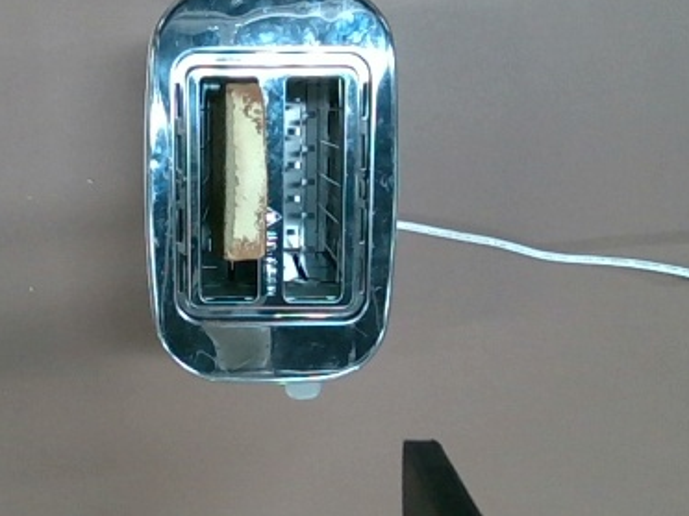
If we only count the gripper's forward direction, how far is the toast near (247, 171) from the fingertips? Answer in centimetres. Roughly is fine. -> Around 27 centimetres.
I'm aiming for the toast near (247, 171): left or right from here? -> Right.
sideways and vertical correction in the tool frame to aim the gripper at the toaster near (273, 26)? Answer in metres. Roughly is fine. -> Right by 0.03 metres, then up by 0.13 metres.
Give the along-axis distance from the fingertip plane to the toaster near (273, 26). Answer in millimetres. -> Around 275 millimetres.
